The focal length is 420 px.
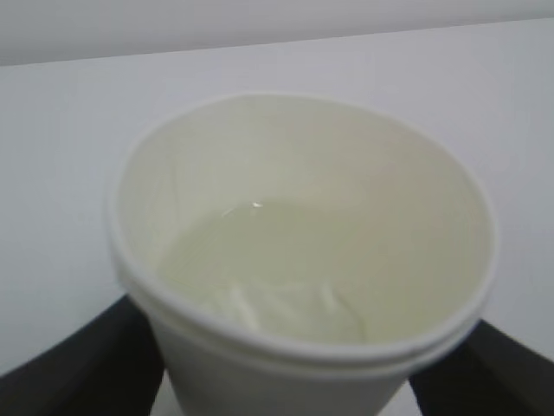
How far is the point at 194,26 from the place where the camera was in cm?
36.1

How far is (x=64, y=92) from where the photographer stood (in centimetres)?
27.0

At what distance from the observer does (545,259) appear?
7.37 inches

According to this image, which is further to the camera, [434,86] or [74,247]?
[434,86]

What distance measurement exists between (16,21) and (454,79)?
1.084 ft

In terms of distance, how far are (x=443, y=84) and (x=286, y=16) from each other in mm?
155

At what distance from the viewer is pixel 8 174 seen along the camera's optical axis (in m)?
0.20

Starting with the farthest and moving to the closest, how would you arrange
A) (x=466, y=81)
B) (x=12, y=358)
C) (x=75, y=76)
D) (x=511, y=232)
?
(x=466, y=81), (x=75, y=76), (x=511, y=232), (x=12, y=358)

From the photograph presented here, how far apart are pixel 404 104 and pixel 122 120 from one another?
18.8 centimetres

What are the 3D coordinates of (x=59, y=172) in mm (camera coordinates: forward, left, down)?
(205, 104, -10)

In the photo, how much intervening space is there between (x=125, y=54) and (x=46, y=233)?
22.0cm

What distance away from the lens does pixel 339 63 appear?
1.158 ft

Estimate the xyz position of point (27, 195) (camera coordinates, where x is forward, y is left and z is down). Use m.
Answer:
(0.191, 0.111, 0.001)

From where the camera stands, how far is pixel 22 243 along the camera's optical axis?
0.17 metres

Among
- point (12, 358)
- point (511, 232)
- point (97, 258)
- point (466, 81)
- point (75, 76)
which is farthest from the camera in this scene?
point (466, 81)

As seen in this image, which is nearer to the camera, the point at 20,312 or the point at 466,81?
the point at 20,312

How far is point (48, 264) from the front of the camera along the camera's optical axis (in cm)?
16.1

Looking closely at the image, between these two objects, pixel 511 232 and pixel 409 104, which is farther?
pixel 409 104

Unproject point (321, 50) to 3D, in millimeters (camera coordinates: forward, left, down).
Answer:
(373, -39, -125)

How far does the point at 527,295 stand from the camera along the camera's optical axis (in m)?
0.17

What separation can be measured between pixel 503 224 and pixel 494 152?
0.07 metres

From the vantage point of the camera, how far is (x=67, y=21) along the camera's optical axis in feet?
1.04

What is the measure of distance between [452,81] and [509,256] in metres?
0.20
